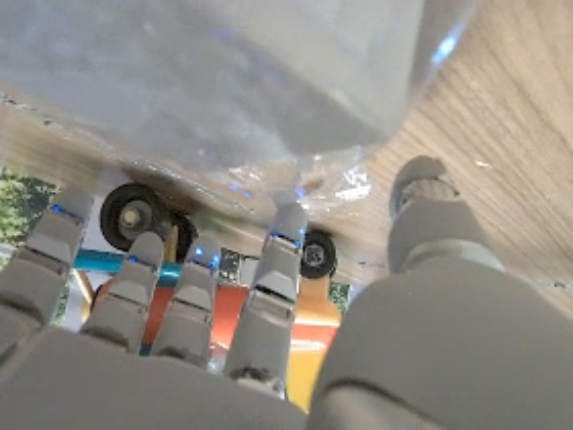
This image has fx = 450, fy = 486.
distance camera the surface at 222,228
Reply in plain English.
The range from the camera to the surface at 222,228 is 51.9 cm.
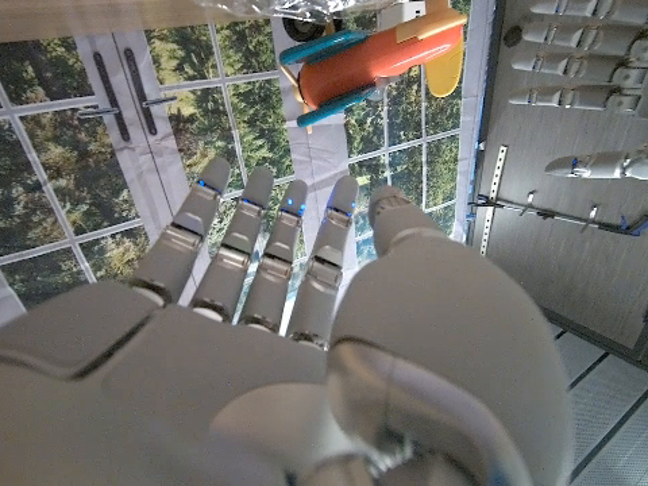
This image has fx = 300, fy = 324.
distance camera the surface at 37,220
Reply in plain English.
The range from the camera to the surface at 37,220 is 47.6 cm.
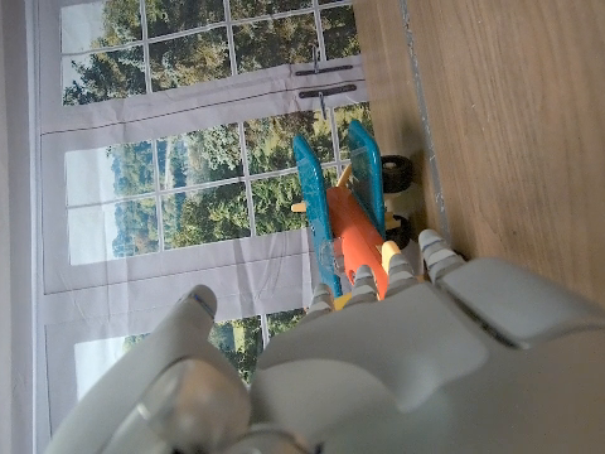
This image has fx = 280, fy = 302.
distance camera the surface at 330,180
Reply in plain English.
The range from the camera to the surface at 330,180 is 59.9 cm.
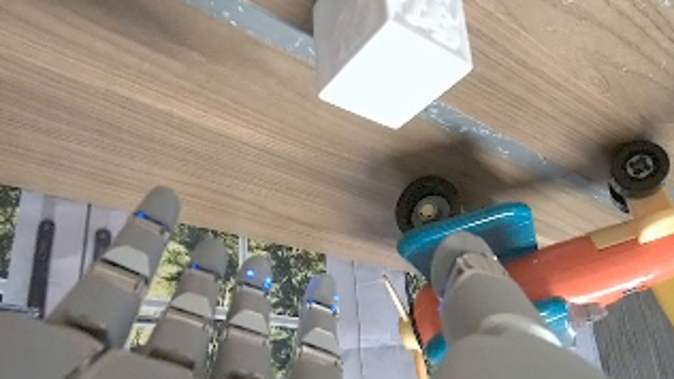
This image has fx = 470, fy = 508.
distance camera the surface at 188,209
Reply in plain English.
The range from the camera to the surface at 188,209 is 46.2 cm.
